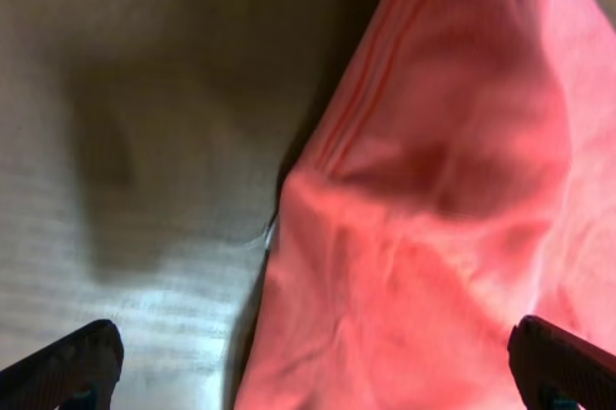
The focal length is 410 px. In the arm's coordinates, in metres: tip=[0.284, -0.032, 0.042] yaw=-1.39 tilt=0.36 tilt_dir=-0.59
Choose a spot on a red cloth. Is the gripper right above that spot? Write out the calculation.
Red cloth: at (495, 199)
Going straight down, the gripper lands at: (277, 263)
Gap right in the image ~ 0.071 m
Gap up in the image ~ 0.025 m
Image right, in the arm's axes = (cos(yaw), sin(yaw)) = (cos(-1.39), sin(-1.39)) = (0.180, -0.984)
Image up, in the arm's axes = (-sin(yaw), cos(yaw)) = (0.984, 0.180)
Move = gap right * image right + gap up * image up = 0.071 * (0.180, -0.984) + 0.025 * (0.984, 0.180) = (0.037, -0.065) m
Goal = tip + move = (0.284, -0.032) + (0.037, -0.065) = (0.321, -0.097) m
Distance to move = sqrt(0.037**2 + (-0.065)**2) = 0.075 m
Lined up (within 0.02 m)? 0.075 >= 0.02, so no
